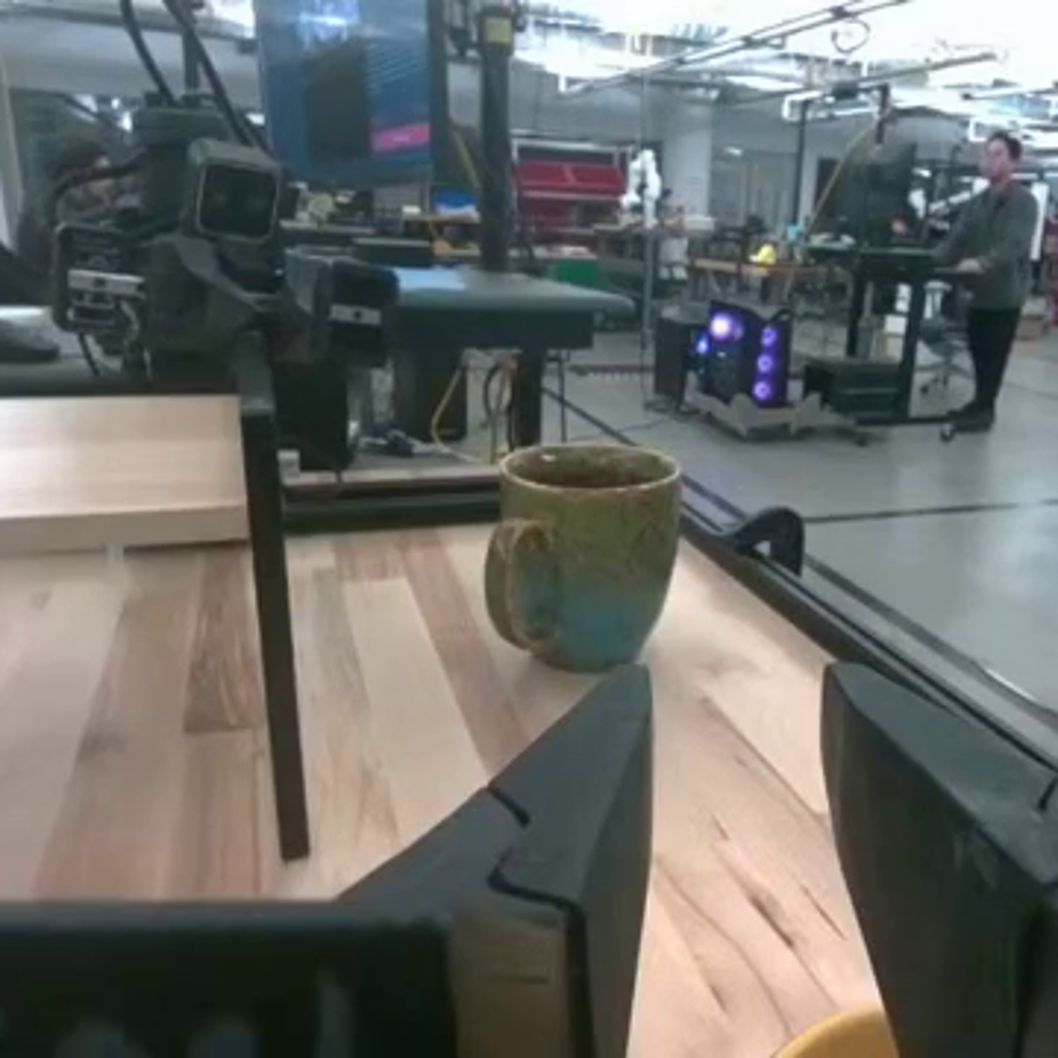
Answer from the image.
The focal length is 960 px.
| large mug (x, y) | [580, 548] |
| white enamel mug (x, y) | not visible |
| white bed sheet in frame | false |
